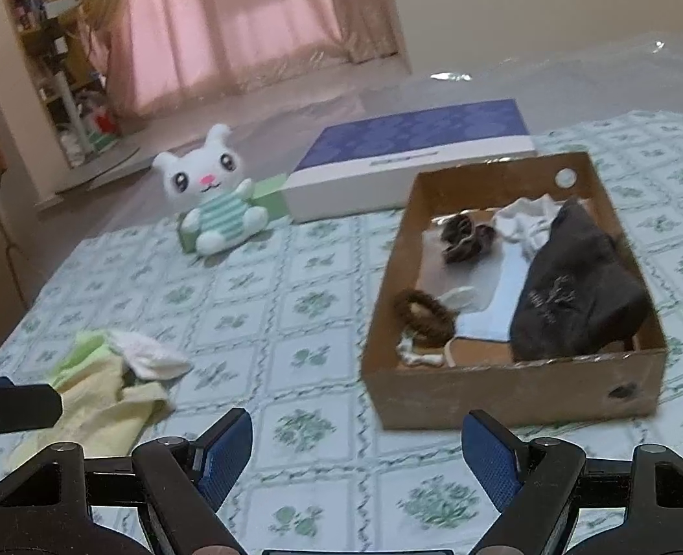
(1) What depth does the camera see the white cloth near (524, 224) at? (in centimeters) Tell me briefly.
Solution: The white cloth near (524, 224) sits 47.7 centimeters from the camera.
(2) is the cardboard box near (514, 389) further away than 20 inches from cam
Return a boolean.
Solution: false
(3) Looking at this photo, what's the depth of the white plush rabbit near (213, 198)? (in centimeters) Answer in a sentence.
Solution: The range from the camera to the white plush rabbit near (213, 198) is 67.1 centimeters.
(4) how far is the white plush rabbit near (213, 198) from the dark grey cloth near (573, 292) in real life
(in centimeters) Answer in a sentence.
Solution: In the real scene, the dark grey cloth near (573, 292) and the white plush rabbit near (213, 198) are separated by 50.3 centimeters, point to point.
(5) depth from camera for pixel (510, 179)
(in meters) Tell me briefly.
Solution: The depth of pixel (510, 179) is 0.558 meters.
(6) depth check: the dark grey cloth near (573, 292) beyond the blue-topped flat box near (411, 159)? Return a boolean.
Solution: false
